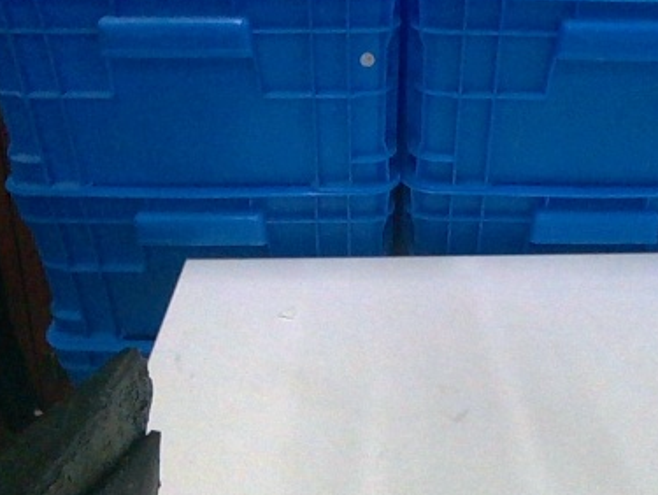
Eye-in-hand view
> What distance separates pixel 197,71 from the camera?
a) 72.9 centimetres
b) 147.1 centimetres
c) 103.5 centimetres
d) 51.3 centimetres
d) 51.3 centimetres
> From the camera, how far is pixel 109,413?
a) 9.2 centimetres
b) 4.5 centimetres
a) 9.2 centimetres
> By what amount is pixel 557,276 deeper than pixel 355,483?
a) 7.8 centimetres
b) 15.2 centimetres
b) 15.2 centimetres
